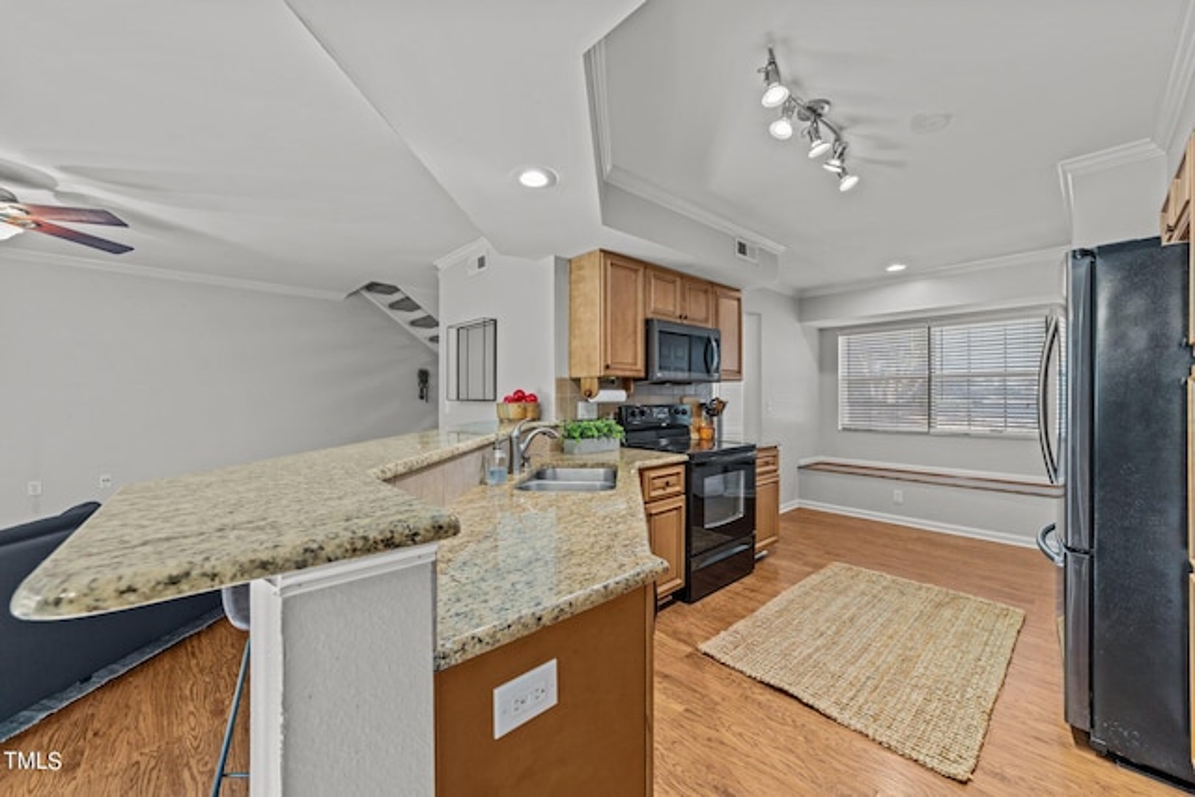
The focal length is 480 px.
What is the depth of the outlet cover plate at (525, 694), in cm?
82.3
